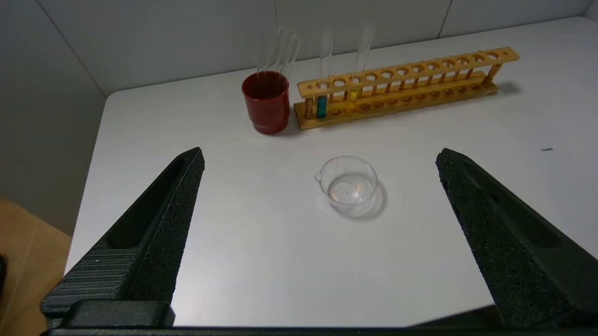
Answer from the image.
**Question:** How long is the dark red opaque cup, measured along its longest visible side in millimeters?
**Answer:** 111

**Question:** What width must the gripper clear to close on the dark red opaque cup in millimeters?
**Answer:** 71

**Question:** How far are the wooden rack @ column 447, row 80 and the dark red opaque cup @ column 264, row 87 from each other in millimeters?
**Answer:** 364

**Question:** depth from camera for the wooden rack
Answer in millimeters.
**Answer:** 598

